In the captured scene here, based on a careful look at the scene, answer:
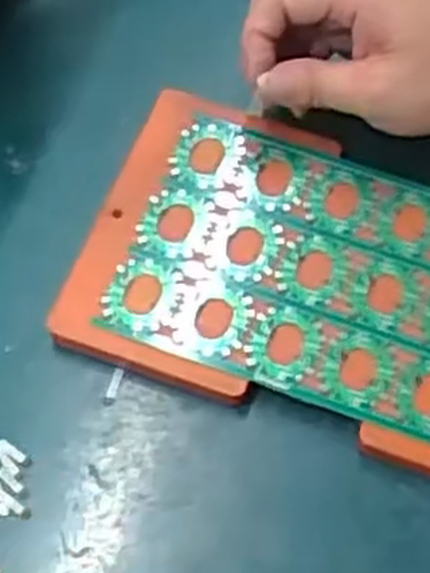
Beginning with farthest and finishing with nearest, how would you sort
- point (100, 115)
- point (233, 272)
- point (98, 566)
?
point (100, 115) → point (233, 272) → point (98, 566)

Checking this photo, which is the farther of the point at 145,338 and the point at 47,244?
the point at 47,244

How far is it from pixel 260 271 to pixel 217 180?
0.051 metres

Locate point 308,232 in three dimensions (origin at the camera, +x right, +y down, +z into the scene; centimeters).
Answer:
(4.3, -2.5, 44.6)

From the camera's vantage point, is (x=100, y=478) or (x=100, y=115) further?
(x=100, y=115)

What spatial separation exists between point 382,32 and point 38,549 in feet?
0.856

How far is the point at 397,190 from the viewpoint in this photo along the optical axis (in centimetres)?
45.3

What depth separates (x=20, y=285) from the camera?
1.504ft

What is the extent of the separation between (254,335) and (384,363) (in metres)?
0.058

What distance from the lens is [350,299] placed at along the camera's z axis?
1.408ft

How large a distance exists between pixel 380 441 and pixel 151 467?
0.328 ft

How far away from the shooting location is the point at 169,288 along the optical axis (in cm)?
43.3

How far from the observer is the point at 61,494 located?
41.2 cm

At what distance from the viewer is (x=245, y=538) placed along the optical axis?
39.7cm

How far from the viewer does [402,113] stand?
0.432 m

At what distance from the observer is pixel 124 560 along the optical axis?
395mm

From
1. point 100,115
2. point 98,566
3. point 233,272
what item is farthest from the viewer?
point 100,115

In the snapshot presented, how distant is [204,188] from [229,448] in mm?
123

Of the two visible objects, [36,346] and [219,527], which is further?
[36,346]

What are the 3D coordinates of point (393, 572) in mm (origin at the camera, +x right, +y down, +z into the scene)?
(74, 118, 387)

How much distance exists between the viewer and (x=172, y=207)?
45.0cm

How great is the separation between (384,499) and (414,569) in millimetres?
32

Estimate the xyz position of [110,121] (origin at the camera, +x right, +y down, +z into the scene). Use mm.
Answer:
(-52, -83, 503)
